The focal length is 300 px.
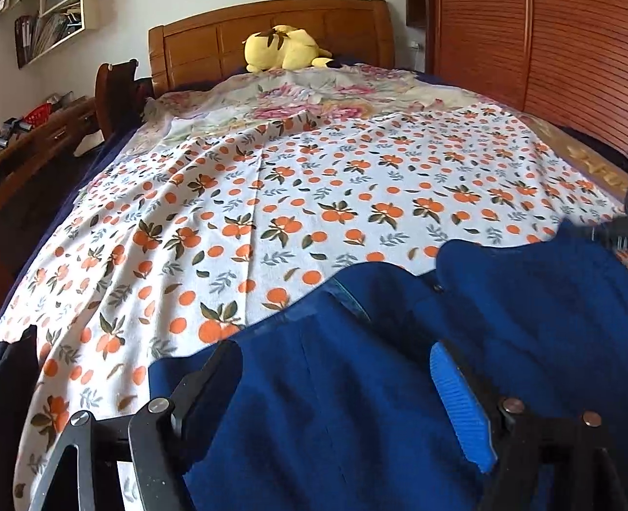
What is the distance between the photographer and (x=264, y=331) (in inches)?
9.16

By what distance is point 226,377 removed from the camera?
9.4cm

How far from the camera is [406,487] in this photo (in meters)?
0.127

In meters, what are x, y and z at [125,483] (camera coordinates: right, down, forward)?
(-0.145, 0.164, 0.139)

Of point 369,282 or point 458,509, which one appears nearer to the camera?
point 458,509

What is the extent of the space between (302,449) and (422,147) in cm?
56.0

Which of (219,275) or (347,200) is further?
(347,200)

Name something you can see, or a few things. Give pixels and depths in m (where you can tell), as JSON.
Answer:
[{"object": "yellow plush toy", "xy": [284, 48], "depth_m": 1.224}, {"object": "large dark blue garment", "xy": [343, 404], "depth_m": 0.182}, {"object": "wooden headboard", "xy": [238, 28], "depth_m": 1.269}, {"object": "red-brown slatted wardrobe", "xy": [587, 63]}, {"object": "wooden desk", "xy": [26, 146]}]

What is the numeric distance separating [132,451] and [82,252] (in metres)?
0.467

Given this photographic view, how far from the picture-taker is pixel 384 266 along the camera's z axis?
0.871 ft

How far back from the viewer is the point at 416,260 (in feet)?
1.003

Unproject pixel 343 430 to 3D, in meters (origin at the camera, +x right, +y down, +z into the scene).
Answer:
(0.017, 0.110, 0.167)

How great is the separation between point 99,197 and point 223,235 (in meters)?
0.413

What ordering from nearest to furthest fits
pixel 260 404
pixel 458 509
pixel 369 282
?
1. pixel 458 509
2. pixel 260 404
3. pixel 369 282

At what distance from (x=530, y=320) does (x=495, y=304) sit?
35mm

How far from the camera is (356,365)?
0.665 ft

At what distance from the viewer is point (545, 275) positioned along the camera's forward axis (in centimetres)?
23.5

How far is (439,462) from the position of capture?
0.435ft
